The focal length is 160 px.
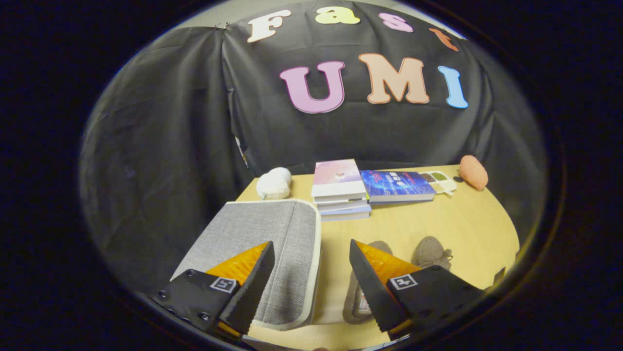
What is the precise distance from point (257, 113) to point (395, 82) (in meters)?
0.77

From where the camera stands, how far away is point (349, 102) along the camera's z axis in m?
0.71

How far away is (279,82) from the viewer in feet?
2.19

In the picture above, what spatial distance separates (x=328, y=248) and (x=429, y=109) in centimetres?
91.5

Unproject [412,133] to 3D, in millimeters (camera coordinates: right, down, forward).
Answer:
(542, -312, 735)

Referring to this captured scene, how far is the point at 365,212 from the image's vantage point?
0.48m

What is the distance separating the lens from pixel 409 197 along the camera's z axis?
48.7 centimetres

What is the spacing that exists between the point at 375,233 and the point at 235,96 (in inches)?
39.67

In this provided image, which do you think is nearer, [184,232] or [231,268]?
[231,268]

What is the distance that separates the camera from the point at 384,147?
2.722 ft

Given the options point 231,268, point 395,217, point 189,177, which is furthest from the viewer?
point 189,177

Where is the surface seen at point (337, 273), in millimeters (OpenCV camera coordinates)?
(53, 260, 335)

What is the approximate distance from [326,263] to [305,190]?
0.38 m

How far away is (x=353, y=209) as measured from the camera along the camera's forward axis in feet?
1.60

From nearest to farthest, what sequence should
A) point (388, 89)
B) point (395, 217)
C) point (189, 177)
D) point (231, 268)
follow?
point (231, 268), point (395, 217), point (189, 177), point (388, 89)

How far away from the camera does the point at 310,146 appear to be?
0.89 m

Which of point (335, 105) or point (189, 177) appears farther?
point (335, 105)

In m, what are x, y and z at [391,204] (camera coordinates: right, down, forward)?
(0.271, 0.092, 0.522)

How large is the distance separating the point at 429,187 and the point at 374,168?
0.43m

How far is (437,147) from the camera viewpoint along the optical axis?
732mm

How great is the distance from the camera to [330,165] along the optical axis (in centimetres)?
66.5

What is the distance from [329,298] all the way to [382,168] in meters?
0.84

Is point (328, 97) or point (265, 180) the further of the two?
point (328, 97)
